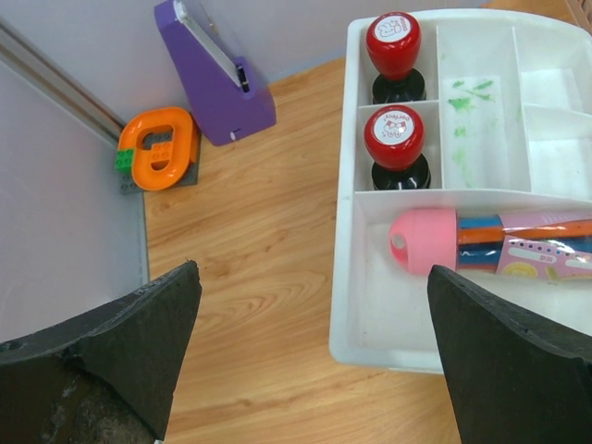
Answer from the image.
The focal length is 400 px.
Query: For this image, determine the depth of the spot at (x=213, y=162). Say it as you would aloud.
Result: Sixty-one centimetres
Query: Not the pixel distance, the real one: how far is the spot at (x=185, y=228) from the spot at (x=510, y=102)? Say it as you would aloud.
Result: Forty-five centimetres
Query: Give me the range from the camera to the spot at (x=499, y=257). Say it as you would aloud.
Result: Twenty-two centimetres
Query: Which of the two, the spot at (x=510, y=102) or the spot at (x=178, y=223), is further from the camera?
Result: The spot at (x=178, y=223)
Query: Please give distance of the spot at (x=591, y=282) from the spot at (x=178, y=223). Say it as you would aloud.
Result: Fifty-one centimetres
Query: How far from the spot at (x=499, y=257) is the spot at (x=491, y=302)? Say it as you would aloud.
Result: Fourteen centimetres
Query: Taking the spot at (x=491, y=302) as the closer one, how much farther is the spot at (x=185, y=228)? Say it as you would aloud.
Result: Forty-eight centimetres
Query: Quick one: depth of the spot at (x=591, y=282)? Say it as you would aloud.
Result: Twenty-two centimetres
